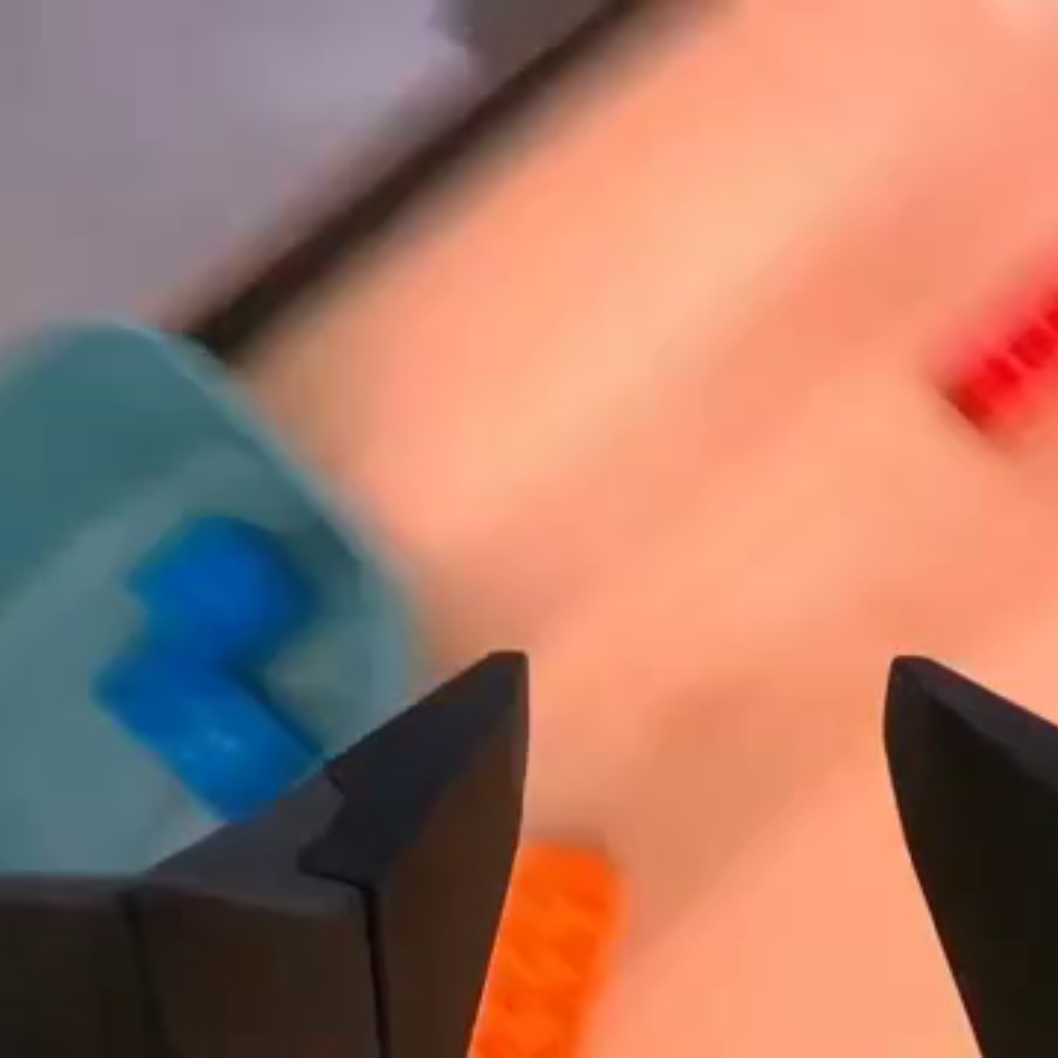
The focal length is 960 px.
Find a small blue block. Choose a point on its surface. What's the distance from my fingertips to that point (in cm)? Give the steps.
Where the fingertips would meet: pixel (702, 705), depth ≈ 11.0 cm
Small blue block: pixel (210, 724), depth ≈ 27.2 cm
Ahead = object depth - fingertip depth = 27.2 - 11.0 = 16.2 cm
Right of the fingertips ≈ -12.6 cm
Down from the fingertips ≈ 3.4 cm
Distance = √(ahead² + right² + down²) = √(16.2² + (-12.6)² + 3.4²) = 20.8 cm
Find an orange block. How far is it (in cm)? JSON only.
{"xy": [562, 915], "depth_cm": 28.2}
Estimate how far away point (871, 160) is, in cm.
33.0
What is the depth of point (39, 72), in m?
1.075
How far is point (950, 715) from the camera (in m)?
0.088
